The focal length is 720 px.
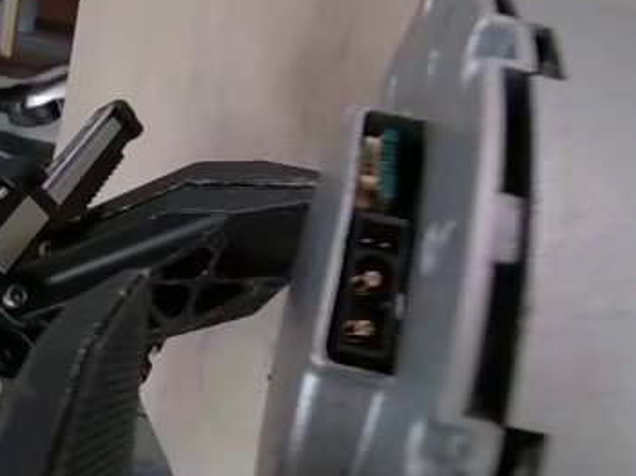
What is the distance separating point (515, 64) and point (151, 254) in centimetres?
8.6

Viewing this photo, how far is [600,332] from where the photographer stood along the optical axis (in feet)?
0.211

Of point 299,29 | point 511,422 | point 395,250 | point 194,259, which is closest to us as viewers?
point 511,422

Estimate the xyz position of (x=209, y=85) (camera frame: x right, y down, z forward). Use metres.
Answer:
(-0.044, -0.062, 0.285)

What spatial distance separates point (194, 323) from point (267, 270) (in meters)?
0.021

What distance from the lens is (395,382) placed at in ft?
0.262

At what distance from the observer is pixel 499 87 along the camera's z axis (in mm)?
75

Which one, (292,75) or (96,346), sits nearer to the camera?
(96,346)

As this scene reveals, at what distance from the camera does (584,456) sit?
0.063m

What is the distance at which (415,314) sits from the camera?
0.264 feet

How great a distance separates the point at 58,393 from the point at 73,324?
0.013 m

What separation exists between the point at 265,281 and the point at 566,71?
0.272 ft

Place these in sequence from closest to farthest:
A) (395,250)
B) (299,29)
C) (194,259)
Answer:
(395,250), (194,259), (299,29)

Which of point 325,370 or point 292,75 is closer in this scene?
point 325,370

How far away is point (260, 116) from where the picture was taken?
0.787 ft

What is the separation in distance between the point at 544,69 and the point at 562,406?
36mm

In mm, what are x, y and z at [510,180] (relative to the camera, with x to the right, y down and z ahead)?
(19, -6, 72)

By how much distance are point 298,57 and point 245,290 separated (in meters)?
0.100

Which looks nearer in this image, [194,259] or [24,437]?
[24,437]

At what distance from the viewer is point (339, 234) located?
88mm

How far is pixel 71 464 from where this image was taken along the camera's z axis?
0.070m

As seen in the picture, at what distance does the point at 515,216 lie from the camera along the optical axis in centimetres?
7.0

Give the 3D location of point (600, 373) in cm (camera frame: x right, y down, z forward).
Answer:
(2.4, 1.2, 6.4)
